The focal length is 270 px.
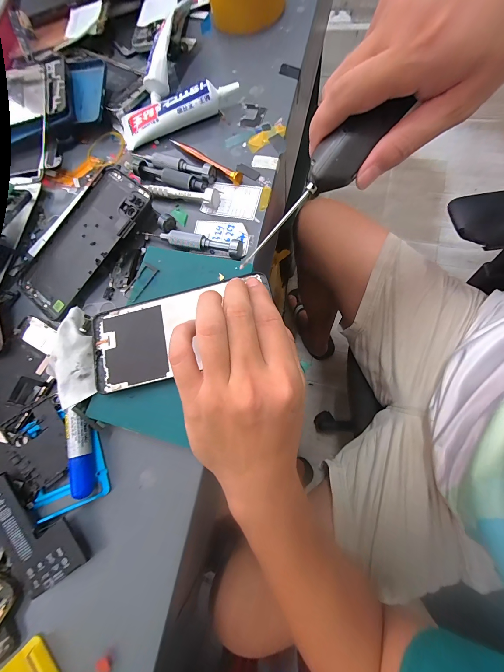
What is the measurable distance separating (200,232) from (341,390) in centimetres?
80.9

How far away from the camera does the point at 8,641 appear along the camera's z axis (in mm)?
199

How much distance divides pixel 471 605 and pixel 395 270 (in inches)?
22.56

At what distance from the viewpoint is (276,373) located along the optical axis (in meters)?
0.173

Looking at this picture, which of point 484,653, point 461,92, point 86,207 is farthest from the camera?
point 86,207

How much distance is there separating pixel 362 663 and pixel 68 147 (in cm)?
60.3

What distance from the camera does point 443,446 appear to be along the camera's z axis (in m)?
0.346

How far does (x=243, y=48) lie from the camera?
329 millimetres

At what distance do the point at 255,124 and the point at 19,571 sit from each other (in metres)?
0.471

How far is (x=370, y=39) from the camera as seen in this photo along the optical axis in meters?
0.166

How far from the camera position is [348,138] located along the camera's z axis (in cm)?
19.0

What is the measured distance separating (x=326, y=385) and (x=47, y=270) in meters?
0.836

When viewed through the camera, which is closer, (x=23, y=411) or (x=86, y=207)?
(x=23, y=411)

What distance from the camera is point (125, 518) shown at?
224mm

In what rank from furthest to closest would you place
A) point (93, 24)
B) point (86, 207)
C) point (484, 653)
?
point (93, 24), point (86, 207), point (484, 653)

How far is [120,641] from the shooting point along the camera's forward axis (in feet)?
0.649

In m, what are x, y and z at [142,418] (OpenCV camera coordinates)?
(-0.090, 0.068, 0.220)

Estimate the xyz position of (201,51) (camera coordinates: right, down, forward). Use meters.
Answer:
(-0.065, -0.367, 0.344)

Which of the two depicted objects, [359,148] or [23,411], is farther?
[23,411]

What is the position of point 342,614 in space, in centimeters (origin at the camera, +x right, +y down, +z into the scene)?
(7.8, 24.1, 23.0)

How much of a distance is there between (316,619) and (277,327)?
9.50 inches

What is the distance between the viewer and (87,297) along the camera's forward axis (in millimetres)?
273

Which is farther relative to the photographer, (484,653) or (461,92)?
(484,653)
